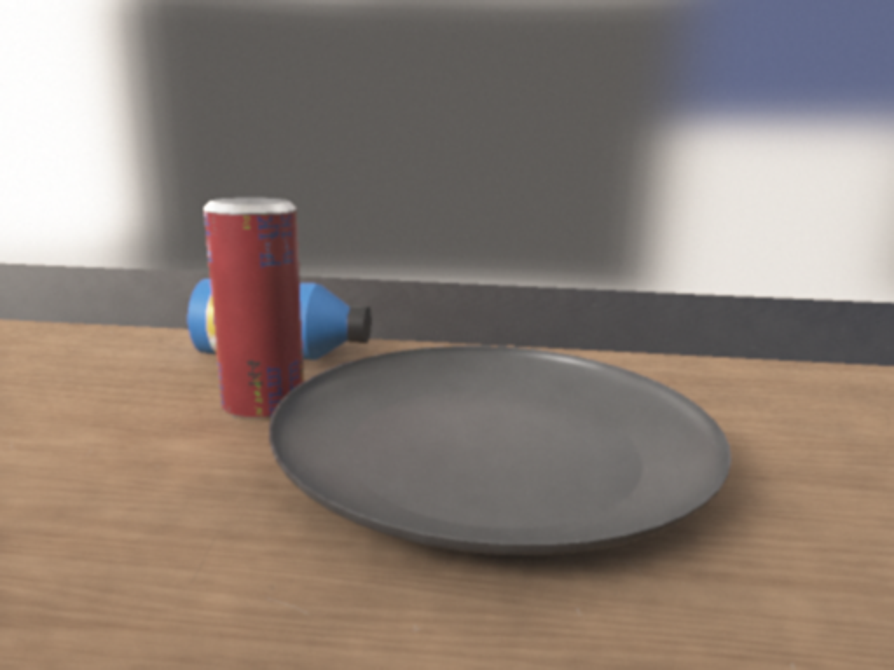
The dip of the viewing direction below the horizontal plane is 17 deg.
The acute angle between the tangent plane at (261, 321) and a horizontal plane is 90 deg.
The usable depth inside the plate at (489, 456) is 0.8 in.
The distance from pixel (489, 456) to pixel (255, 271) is 6.7 in.
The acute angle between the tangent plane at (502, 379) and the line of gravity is 74 deg.
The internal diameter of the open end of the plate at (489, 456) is 9.8 in.
